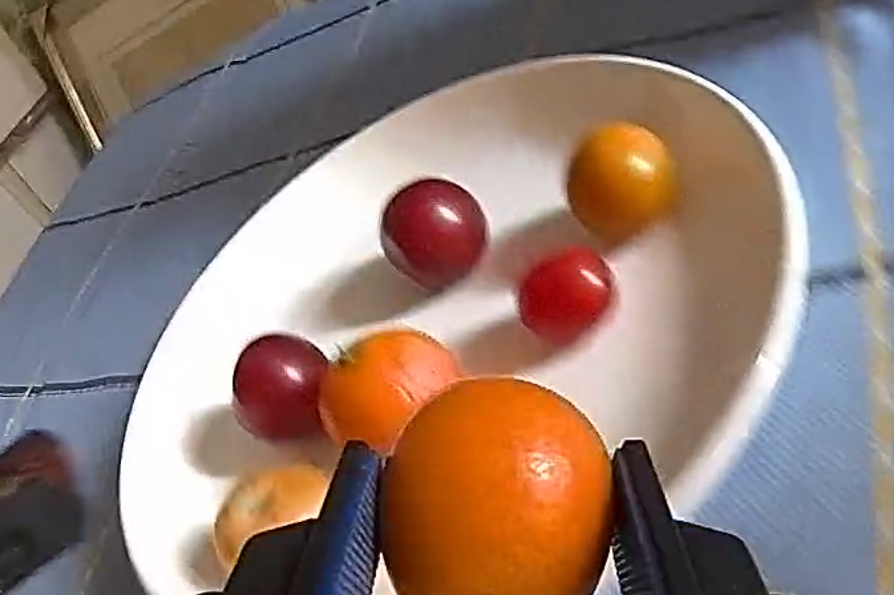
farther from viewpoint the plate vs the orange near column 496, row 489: the plate
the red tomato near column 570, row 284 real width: 3.1 cm
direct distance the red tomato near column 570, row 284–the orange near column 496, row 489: 14.7 cm
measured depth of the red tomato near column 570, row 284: 25.0 cm
